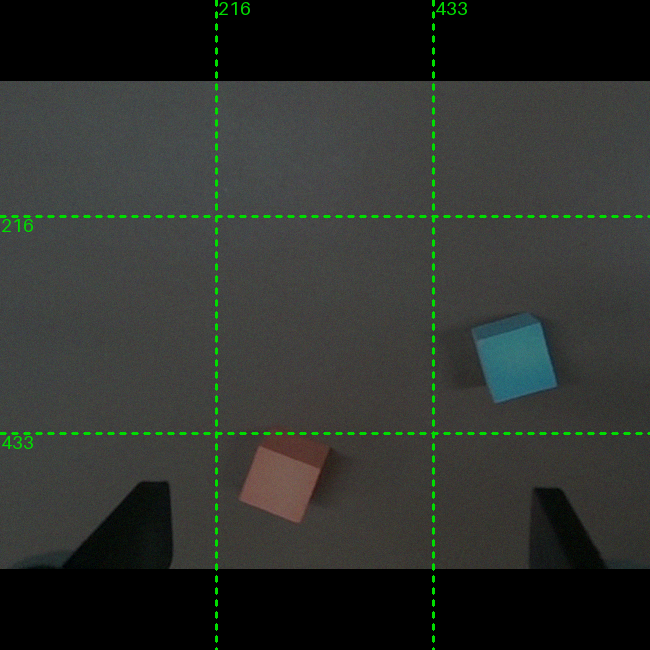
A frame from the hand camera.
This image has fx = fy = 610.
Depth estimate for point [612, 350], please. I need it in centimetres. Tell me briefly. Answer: Roughly 58.1 centimetres.
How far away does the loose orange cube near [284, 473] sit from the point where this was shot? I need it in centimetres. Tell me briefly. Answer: The depth is 59.5 centimetres.
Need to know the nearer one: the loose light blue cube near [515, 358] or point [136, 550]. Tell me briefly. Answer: The nearer one is point [136, 550].
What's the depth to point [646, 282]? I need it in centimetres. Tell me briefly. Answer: It's about 56.5 centimetres away.
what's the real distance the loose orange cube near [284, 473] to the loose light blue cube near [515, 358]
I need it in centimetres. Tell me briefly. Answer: It comes to 24.2 centimetres.
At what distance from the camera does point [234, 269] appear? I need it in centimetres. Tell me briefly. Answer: About 62.7 centimetres.
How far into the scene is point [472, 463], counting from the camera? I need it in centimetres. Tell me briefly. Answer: Estimated at 62.5 centimetres.
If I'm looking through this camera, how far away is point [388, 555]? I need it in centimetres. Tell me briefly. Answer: I'd estimate 65.7 centimetres.
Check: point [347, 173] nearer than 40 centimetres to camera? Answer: No.
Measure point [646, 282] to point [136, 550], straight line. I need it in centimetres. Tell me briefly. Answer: About 56.0 centimetres, straight-line.
